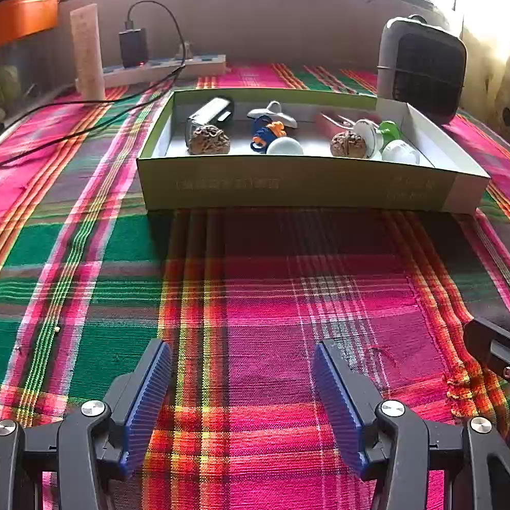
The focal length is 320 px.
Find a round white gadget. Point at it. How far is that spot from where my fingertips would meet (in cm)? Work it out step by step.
Where the fingertips would meet: pixel (241, 349), depth ≈ 13.1 cm
Round white gadget: pixel (283, 145), depth ≈ 19.9 cm
Ahead = object depth - fingertip depth = 19.9 - 13.1 = 6.8 cm
Right of the fingertips ≈ 2.8 cm
Down from the fingertips ≈ -11.6 cm
Straight-line distance = √(ahead² + right² + down²) = √(6.8² + 2.8² + (-11.6)²) = 13.7 cm
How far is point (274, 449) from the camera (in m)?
0.098
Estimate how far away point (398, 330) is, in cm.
13.2
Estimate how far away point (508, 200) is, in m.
0.217
